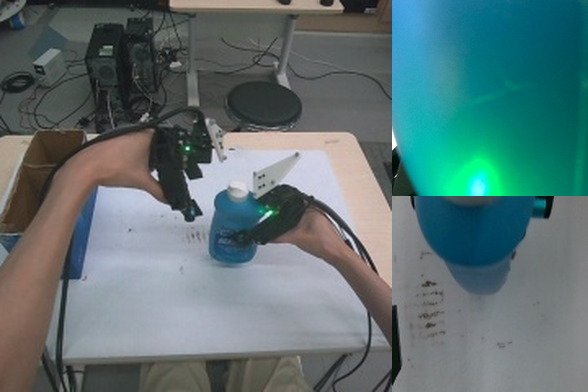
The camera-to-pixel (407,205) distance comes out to 0.322 meters.
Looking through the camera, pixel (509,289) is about 0.315 meters away.
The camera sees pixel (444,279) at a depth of 0.315 meters.
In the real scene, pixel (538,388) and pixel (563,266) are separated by 0.136 meters, point to point.
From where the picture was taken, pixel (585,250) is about 0.320 meters away.
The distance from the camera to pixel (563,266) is 0.318 meters.
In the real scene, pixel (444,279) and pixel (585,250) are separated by 0.158 meters, point to point.
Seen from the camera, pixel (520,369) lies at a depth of 0.308 meters.
